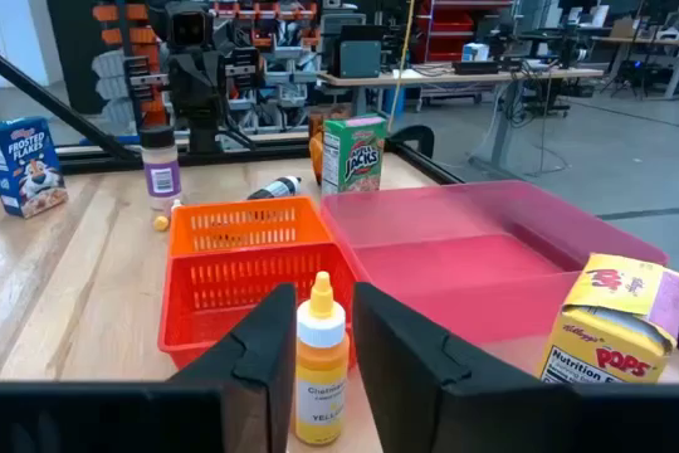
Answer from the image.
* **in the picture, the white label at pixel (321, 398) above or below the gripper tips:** below
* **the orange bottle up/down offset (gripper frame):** down by 79 millimeters
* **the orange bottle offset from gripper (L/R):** right by 11 millimeters
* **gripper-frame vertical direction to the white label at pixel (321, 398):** down
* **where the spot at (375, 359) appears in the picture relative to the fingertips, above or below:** below
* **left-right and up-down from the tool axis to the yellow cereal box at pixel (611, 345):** right by 135 millimeters, then down by 56 millimeters
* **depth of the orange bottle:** 222 millimeters
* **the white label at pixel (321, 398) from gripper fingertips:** 153 millimeters
